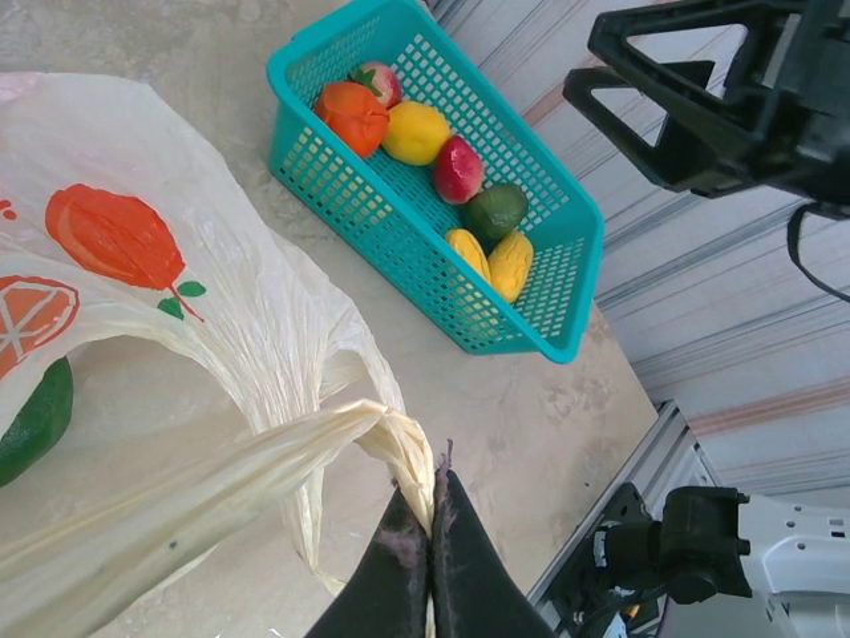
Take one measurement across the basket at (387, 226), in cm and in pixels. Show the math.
Actual size ~ 35.8 cm
Opposite edges: (297, 34), (578, 347)
Size in pixels = sqrt((578 - 297)**2 + (347 - 34)**2) = 421 px
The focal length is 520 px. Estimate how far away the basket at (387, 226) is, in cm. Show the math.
Depth = focal length * actual size / size in pixels = 520 * 35.8 / 421 = 44.2 cm
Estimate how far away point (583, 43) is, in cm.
70.7
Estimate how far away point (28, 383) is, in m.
0.20
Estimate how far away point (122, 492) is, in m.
0.31
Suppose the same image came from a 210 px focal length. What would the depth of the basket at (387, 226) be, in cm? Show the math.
Depth = focal length * actual size / size in pixels = 210 * 35.8 / 421 = 17.9 cm
